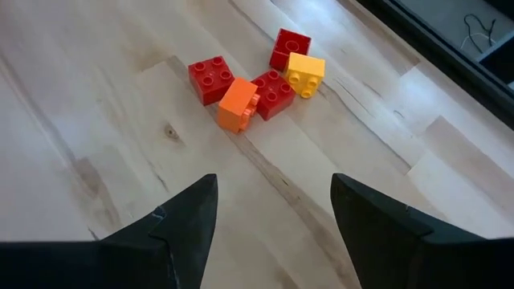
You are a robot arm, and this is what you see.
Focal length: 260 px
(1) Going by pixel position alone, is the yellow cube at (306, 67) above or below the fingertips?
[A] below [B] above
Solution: [B] above
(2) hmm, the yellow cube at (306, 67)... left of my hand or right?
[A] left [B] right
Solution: [B] right
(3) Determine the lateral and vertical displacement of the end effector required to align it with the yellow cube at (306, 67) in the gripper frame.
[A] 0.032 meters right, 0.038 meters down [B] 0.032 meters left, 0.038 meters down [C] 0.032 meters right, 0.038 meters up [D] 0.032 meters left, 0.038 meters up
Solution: [C] 0.032 meters right, 0.038 meters up
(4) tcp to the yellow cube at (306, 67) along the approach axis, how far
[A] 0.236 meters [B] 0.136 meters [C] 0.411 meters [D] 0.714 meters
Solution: [B] 0.136 meters
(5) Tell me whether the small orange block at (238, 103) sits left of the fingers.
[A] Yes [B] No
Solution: [A] Yes
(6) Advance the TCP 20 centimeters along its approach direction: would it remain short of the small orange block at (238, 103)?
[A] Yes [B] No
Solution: [B] No
